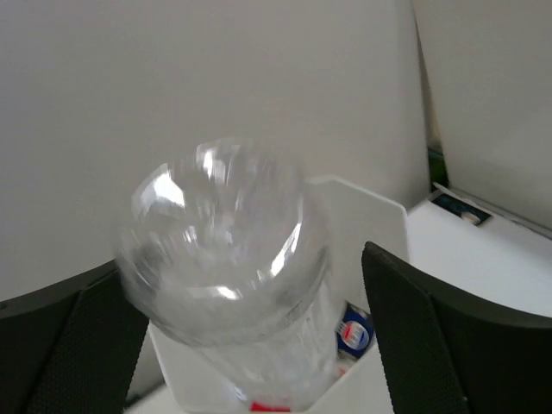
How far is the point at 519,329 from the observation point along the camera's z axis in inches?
2.17

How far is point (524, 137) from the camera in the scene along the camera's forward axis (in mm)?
451

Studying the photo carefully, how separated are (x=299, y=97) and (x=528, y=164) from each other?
1.107 feet

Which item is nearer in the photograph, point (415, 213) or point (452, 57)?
point (452, 57)

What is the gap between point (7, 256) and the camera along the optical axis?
0.419 metres

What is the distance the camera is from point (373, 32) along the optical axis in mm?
485

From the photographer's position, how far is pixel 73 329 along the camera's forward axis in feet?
0.284

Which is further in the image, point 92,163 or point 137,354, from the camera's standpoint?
point 92,163

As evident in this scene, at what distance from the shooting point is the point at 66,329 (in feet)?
0.275

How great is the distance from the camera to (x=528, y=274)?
0.463 meters

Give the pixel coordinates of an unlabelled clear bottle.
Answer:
(220, 250)

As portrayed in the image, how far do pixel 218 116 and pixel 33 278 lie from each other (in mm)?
330

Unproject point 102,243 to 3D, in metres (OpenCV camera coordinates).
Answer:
(-0.243, 0.044, 0.468)

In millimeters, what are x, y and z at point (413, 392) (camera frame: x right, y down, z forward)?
(39, 51, 95)

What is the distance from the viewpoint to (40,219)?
1.369 ft

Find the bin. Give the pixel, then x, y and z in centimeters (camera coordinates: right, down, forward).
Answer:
(366, 220), at (7.5, 0.7, 28.1)

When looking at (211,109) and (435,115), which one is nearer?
(211,109)

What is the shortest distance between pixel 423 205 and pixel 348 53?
0.320 meters

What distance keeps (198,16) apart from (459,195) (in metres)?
0.532
